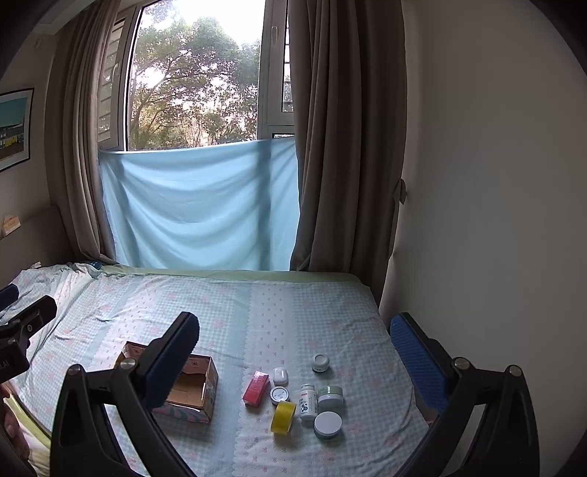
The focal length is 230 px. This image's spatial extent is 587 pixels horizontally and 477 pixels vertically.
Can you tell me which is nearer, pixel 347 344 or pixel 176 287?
pixel 347 344

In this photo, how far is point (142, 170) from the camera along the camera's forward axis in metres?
1.064

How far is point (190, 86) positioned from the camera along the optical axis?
3.061 ft

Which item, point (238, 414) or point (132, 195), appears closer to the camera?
point (238, 414)

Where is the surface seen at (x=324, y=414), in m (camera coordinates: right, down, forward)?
(0.080, 0.438, 0.437)

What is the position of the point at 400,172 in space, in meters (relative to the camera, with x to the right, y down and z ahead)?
(0.475, -0.296, 0.893)

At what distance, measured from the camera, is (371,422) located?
1.422 feet

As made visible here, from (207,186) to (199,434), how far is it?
1116 millimetres

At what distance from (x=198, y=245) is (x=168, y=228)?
220mm

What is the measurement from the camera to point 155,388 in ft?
0.194

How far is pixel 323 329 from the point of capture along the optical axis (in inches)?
30.46

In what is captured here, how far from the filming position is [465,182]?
0.549 m

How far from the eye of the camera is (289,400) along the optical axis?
519 millimetres

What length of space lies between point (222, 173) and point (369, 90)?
82.4 centimetres

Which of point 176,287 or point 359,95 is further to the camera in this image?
point 176,287

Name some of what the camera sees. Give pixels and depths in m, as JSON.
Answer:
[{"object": "checked bedsheet", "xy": [256, 312], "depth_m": 0.849}, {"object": "white bottle", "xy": [307, 402], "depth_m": 0.480}]

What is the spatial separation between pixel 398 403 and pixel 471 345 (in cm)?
28.6

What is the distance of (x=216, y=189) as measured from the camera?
3.767 ft
